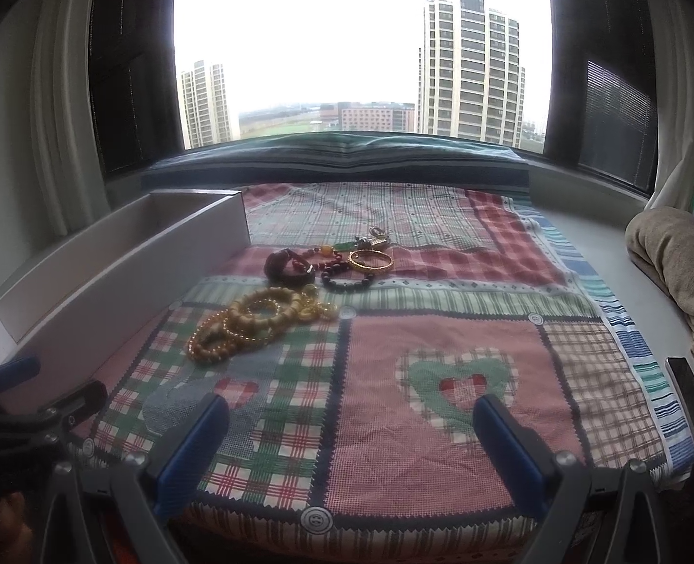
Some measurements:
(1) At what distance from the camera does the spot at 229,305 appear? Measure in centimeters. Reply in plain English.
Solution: In camera coordinates, the spot at 229,305 has a depth of 38 centimeters.
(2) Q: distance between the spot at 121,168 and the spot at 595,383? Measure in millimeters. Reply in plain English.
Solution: The straight-line distance between the spot at 121,168 and the spot at 595,383 is 1533 millimeters.
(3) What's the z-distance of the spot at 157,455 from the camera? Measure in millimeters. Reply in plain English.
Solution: In camera coordinates, the spot at 157,455 has a depth of 63 millimeters.
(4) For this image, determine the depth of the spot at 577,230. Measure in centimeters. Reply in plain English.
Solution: The spot at 577,230 sits 59 centimeters from the camera.
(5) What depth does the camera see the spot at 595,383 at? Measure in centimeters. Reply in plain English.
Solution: The range from the camera to the spot at 595,383 is 24 centimeters.
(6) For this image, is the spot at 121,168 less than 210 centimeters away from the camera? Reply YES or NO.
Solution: YES
